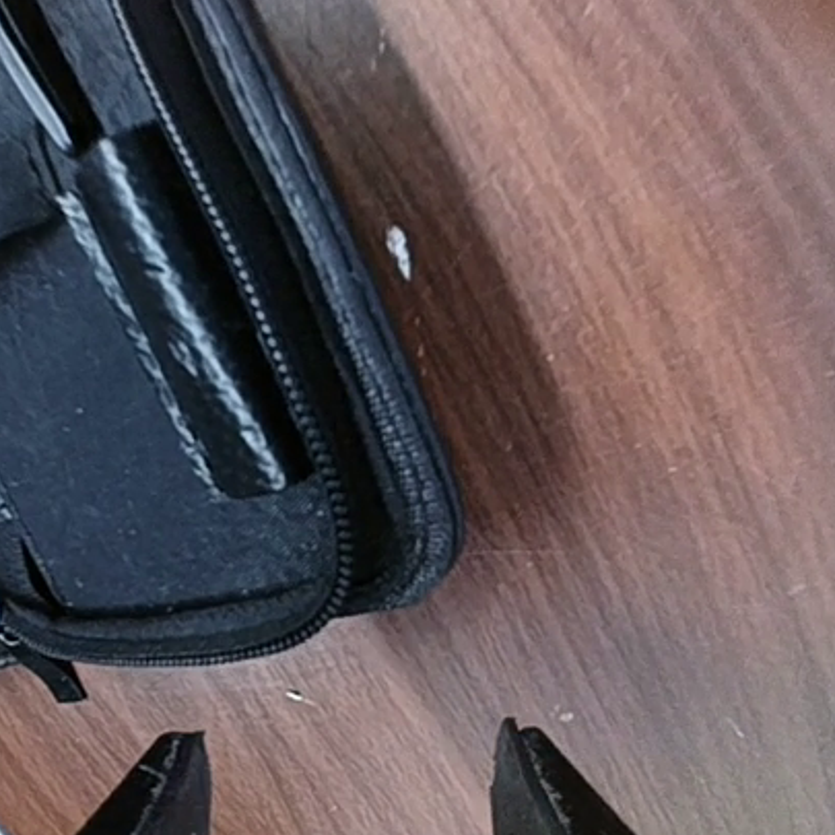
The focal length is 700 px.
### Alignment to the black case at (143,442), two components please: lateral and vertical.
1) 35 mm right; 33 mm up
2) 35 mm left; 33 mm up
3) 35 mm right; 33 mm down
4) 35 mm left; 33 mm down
2

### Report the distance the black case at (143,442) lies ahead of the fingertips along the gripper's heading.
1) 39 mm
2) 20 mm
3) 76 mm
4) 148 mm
1

